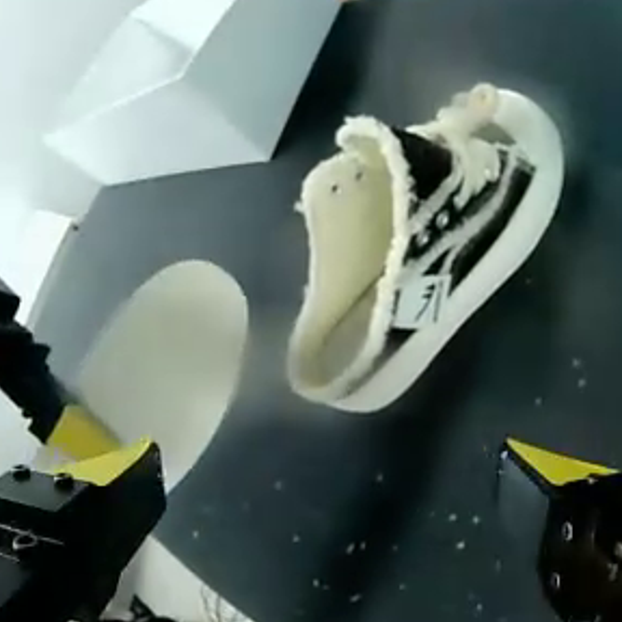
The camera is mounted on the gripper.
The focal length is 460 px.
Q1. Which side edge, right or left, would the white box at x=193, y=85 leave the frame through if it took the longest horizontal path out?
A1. Right.

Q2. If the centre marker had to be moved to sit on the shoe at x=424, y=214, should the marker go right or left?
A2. Right.

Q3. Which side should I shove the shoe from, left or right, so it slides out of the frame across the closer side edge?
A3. Left.

